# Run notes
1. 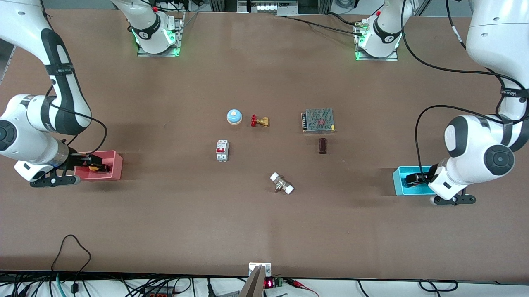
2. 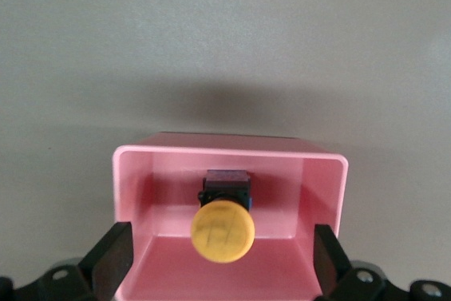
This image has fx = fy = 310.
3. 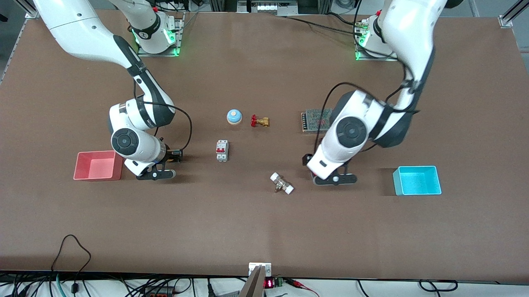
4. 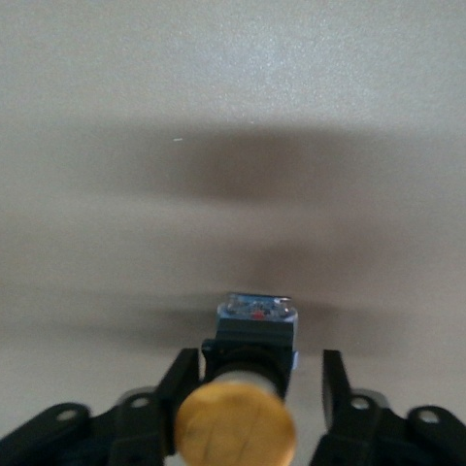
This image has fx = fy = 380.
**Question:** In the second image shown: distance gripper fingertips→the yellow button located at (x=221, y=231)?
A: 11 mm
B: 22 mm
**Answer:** B

